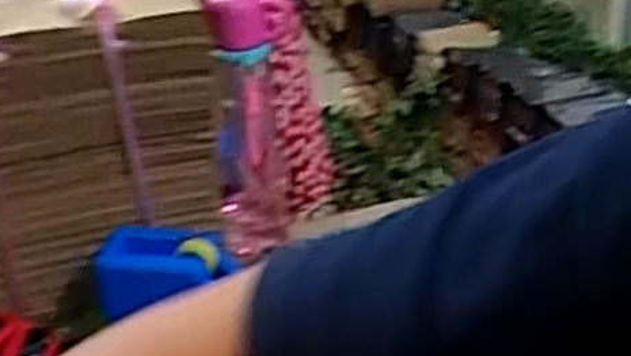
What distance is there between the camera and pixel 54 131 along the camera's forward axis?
84.1cm

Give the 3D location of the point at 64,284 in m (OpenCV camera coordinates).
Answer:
(-0.240, 0.102, 0.923)

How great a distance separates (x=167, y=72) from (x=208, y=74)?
0.131 ft

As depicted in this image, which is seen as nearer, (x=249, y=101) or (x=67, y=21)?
(x=67, y=21)

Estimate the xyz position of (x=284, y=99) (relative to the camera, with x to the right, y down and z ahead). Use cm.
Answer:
(-5.8, -14.4, 176.5)

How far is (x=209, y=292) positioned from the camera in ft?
1.106

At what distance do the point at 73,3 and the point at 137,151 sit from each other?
0.147 metres

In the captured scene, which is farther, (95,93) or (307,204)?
(307,204)

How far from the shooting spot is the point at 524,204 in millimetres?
268

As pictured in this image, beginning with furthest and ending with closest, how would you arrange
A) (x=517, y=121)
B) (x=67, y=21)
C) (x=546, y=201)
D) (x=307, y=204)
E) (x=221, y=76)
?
(x=517, y=121)
(x=307, y=204)
(x=221, y=76)
(x=67, y=21)
(x=546, y=201)

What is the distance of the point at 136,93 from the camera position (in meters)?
0.849

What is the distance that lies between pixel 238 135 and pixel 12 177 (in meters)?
0.218

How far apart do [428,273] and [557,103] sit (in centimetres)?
270.0

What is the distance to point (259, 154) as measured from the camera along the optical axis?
39.83 inches

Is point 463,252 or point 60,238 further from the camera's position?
point 60,238

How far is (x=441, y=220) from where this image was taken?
29.4 cm

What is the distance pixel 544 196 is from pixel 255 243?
82.2 centimetres

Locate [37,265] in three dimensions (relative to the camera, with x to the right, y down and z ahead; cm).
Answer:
(-26.1, 8.2, 90.5)

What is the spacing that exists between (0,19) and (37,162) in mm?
128

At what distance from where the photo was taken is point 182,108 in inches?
34.18

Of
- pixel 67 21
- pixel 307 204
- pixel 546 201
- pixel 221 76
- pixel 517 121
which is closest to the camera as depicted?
pixel 546 201

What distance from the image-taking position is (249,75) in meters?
0.926

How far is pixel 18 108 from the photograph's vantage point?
82.2cm
